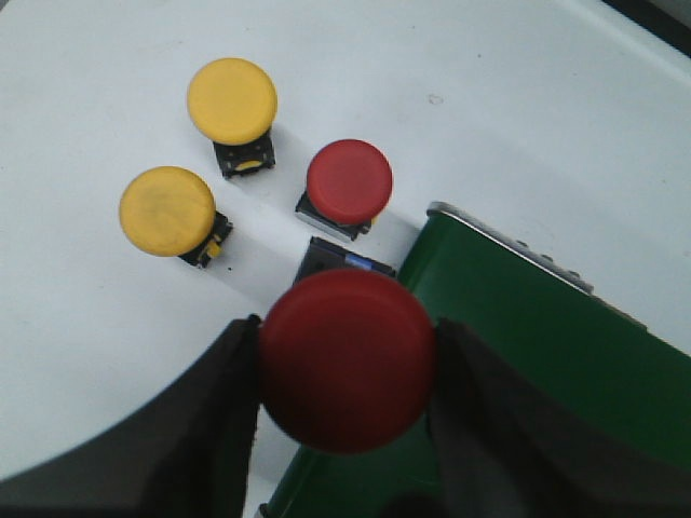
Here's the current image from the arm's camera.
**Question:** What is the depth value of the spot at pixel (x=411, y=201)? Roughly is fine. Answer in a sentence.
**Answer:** From the lens, the spot at pixel (x=411, y=201) is about 31 centimetres away.

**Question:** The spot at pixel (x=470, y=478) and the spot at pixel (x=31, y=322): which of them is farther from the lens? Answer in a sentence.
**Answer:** Of the spot at pixel (x=470, y=478) and the spot at pixel (x=31, y=322), the one with the larger depth is the spot at pixel (x=31, y=322).

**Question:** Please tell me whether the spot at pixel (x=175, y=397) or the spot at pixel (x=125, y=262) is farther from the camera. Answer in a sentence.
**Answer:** As for the spot at pixel (x=175, y=397) and the spot at pixel (x=125, y=262), the farther away is the spot at pixel (x=125, y=262).

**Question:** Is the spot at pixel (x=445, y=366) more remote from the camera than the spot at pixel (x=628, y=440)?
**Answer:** no

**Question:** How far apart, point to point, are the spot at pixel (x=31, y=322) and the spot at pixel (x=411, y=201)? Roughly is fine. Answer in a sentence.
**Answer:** The spot at pixel (x=31, y=322) and the spot at pixel (x=411, y=201) are 21 centimetres apart.

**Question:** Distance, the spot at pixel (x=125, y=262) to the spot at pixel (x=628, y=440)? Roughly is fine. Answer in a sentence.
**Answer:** From the spot at pixel (x=125, y=262) to the spot at pixel (x=628, y=440) it is 26 centimetres.

